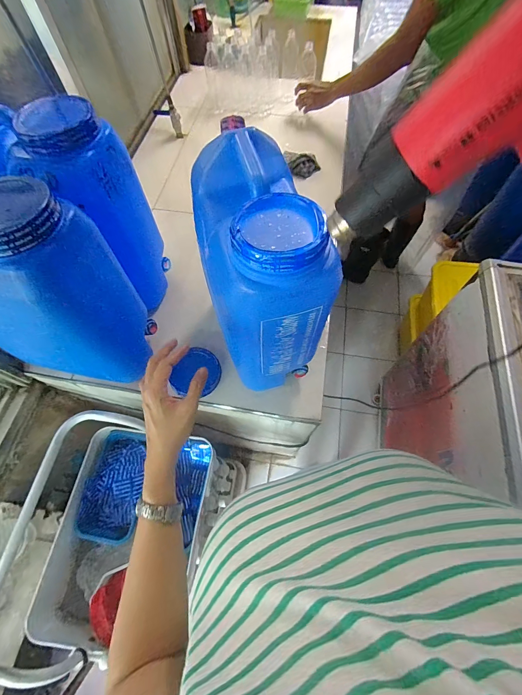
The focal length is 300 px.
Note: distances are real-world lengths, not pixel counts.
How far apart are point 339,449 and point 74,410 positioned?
1161mm

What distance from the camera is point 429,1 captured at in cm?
80.1

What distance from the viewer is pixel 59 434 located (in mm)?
617

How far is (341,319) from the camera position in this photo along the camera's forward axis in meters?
1.77

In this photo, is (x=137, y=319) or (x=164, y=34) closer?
(x=137, y=319)

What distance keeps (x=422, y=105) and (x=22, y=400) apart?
0.95m

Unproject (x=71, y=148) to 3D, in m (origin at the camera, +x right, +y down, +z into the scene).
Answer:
(-0.293, -0.309, 0.461)

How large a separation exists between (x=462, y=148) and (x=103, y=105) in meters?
1.21

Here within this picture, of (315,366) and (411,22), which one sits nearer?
(315,366)

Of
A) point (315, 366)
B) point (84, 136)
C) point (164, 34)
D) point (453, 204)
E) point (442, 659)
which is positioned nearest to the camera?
point (442, 659)

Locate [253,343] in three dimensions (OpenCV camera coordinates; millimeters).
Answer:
(-12, -7, 488)

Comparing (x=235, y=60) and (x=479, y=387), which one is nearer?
(x=479, y=387)

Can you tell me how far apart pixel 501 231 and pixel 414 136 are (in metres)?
1.87

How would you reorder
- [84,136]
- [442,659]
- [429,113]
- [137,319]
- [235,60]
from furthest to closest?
[235,60], [137,319], [84,136], [429,113], [442,659]

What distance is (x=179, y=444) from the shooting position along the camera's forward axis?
35.2 centimetres

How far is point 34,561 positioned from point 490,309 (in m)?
1.21

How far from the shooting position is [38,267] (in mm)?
395

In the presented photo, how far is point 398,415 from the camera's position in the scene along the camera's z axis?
1.20 meters

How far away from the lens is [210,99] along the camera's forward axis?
4.112ft

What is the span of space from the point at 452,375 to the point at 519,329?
216mm

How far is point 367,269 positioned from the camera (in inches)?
77.31

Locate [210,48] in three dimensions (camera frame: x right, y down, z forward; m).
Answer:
(-0.191, -1.139, 1.133)

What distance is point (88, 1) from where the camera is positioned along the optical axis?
0.87 metres
